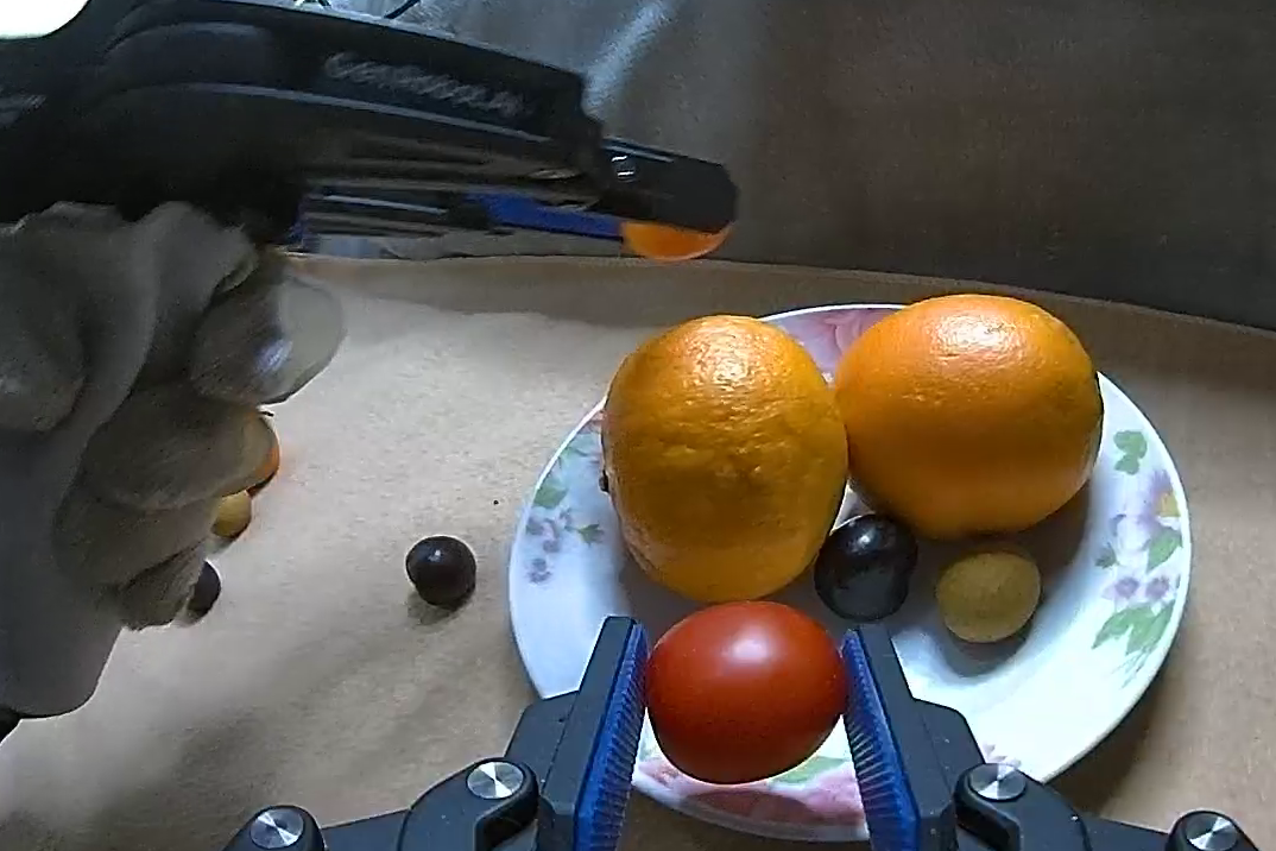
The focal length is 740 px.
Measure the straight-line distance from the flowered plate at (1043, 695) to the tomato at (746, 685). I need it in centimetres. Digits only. 8.0
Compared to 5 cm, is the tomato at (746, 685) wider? No.
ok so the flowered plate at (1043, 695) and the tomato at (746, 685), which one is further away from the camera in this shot flowered plate
